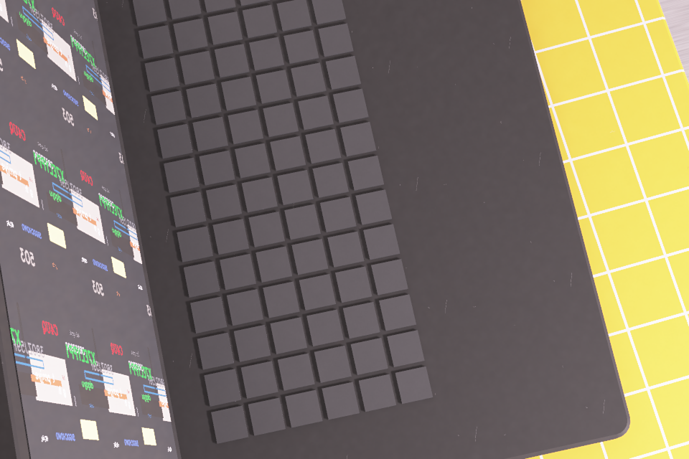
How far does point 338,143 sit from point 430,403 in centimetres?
14.5

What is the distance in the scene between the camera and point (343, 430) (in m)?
0.645

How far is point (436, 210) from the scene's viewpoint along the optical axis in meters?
0.671

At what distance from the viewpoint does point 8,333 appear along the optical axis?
0.455 m

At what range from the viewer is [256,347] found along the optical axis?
653 mm

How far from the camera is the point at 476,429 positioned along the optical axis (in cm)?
64.5

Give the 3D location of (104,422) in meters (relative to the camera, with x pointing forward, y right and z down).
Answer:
(0.534, -0.100, 0.081)

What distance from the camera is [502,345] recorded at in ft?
2.149

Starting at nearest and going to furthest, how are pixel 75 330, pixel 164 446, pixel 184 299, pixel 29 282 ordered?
pixel 29 282, pixel 75 330, pixel 164 446, pixel 184 299

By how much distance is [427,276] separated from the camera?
663 millimetres

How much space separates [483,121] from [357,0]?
9.6 centimetres

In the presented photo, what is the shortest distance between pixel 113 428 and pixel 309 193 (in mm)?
182

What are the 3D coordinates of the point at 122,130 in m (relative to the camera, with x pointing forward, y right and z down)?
(0.679, -0.118, -0.053)

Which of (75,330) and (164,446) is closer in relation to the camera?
(75,330)

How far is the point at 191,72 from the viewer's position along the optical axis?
26.99 inches

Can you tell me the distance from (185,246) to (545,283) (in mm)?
187

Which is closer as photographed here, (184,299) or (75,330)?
(75,330)
